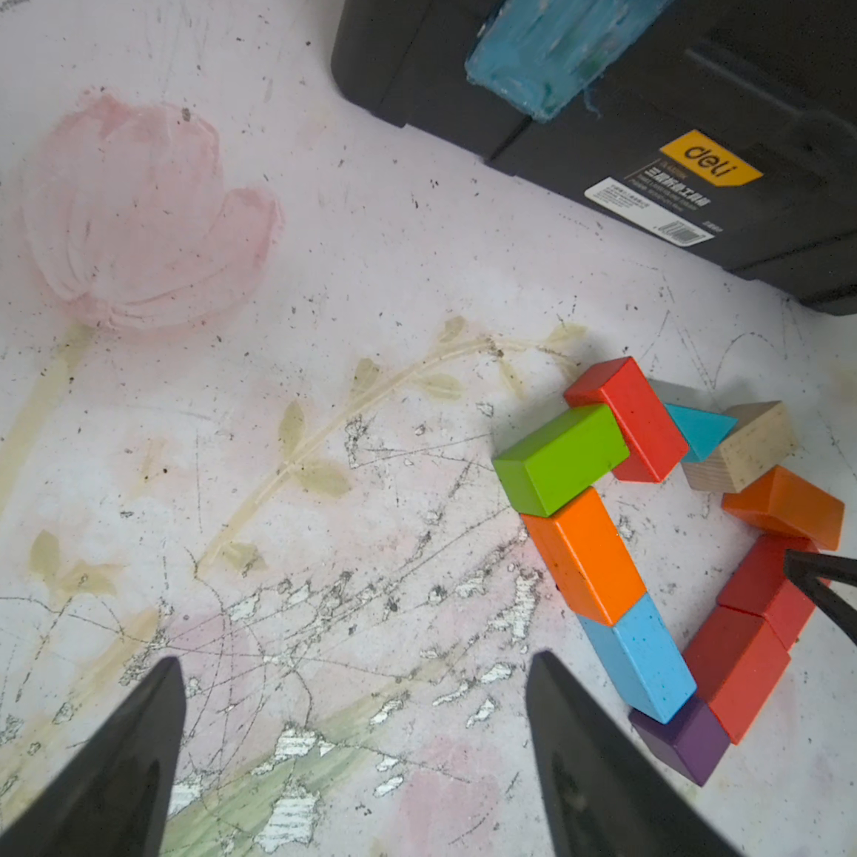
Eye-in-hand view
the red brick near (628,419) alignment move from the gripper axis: 14 cm to the right / 4 cm down
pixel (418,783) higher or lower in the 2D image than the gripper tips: lower
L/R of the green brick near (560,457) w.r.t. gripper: right
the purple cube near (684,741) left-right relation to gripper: right
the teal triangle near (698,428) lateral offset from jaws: 19 cm to the right
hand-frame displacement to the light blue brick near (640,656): 14 cm to the right / 13 cm down / 11 cm forward
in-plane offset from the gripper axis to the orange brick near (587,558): 11 cm to the right / 9 cm down
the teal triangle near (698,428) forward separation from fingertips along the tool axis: 18 cm
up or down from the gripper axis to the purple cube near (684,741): down
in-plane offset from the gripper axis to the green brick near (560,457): 10 cm to the right / 5 cm down
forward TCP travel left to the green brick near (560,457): 15 cm
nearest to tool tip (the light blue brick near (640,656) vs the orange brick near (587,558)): the orange brick
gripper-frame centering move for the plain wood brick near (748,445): 23 cm to the right / 6 cm down
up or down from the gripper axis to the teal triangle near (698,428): down
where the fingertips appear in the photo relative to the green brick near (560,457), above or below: below
